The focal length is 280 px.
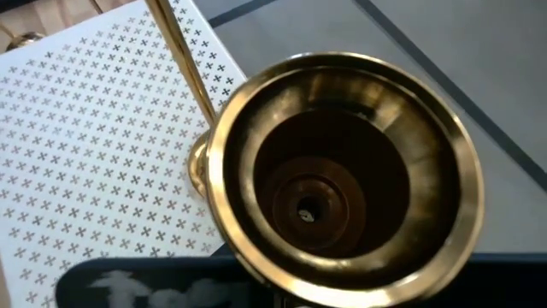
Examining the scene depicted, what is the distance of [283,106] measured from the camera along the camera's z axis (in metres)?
0.085

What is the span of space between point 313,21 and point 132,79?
151.6 cm

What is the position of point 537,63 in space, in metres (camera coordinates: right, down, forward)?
(1.393, -0.474, 1.447)

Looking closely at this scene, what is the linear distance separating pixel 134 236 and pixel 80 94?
0.135m

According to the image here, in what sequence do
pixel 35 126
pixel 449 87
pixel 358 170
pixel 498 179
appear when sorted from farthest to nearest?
pixel 449 87 > pixel 498 179 > pixel 35 126 > pixel 358 170

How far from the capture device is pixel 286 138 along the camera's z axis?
93 mm

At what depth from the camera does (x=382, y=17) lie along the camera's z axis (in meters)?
1.560

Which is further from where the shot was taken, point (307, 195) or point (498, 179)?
point (498, 179)

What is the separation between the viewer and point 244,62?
4.779 feet

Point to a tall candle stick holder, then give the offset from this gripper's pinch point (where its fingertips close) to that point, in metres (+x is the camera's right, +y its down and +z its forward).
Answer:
[342, 180], offset (0.015, -0.009, -0.009)

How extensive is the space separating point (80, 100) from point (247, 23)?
1.482 m

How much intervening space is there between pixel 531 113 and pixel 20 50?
1857mm

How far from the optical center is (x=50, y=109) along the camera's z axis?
9.05 inches

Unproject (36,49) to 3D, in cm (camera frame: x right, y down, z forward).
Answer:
(-21.6, -9.6, 25.2)

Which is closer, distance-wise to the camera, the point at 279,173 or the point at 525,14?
the point at 279,173

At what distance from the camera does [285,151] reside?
0.097 meters

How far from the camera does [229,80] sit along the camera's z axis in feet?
0.785

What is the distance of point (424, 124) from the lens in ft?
0.258
